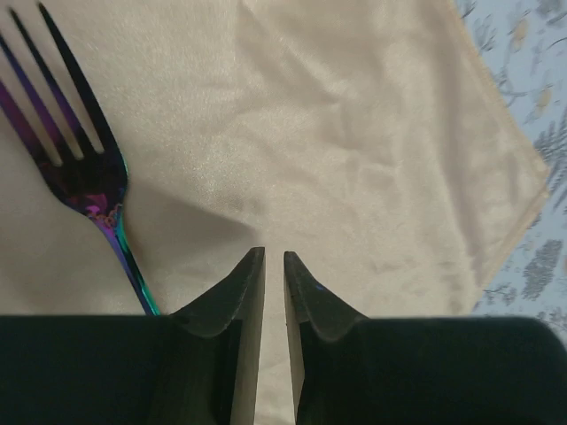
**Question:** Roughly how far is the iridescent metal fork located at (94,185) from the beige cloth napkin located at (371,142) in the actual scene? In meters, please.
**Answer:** Roughly 0.130 m.

